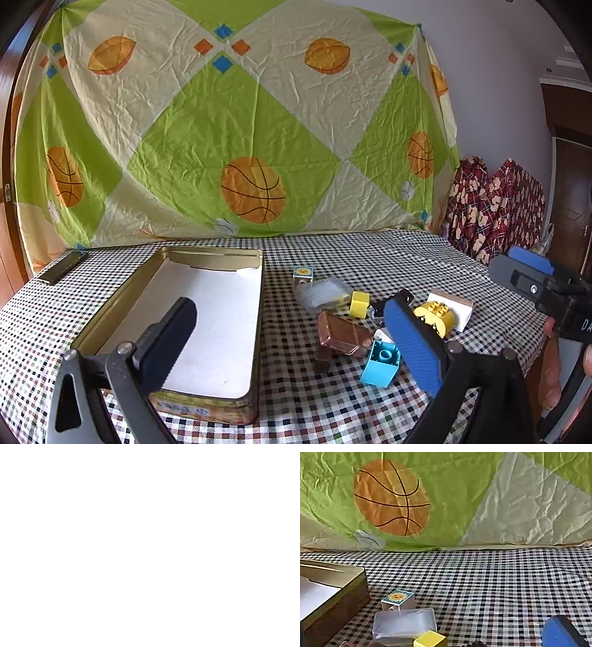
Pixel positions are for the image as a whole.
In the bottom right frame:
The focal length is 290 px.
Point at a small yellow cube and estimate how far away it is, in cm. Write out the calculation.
Location: (429, 640)
Opposite edges: (412, 643), (446, 637)
Size in pixels = sqrt((446 - 412)**2 + (643 - 637)**2) = 35 px
Actual size ~ 3.7 cm
Distance = focal length * actual size / size in pixels = 290 * 3.7 / 35 = 30.7 cm
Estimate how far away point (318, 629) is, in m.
0.332
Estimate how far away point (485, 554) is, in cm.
58.7
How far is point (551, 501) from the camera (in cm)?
53.6
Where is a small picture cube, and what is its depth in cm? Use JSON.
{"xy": [398, 598], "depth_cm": 39.1}
